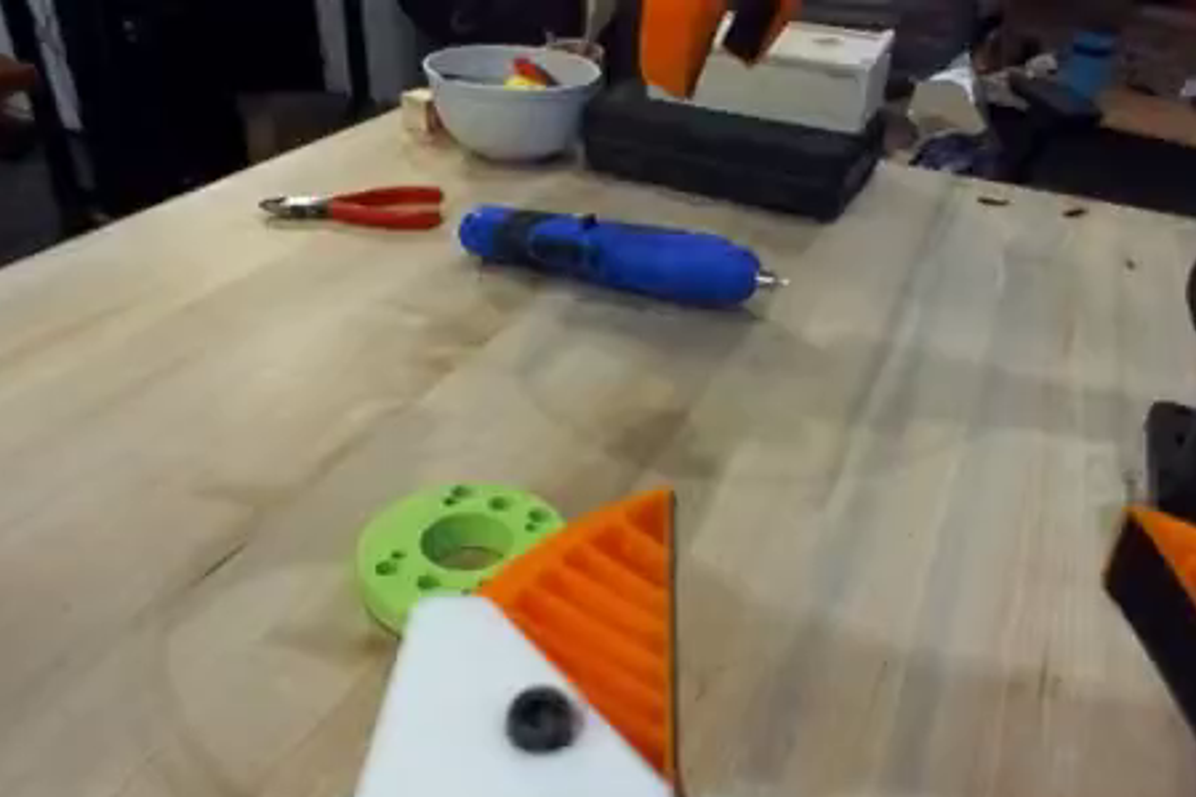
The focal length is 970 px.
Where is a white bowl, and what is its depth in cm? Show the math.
Pixel: (510, 99)
Opposite edges: (432, 103), (587, 103)
Size in the image = 587 − 432 = 155 px
True size ≈ 12.9 cm
Depth = focal length × true size ÷ size in the image = 970 × 12.9 ÷ 155 = 80.7 cm
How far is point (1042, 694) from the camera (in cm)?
38.7
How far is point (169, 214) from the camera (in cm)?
70.8
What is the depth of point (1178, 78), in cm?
177.3
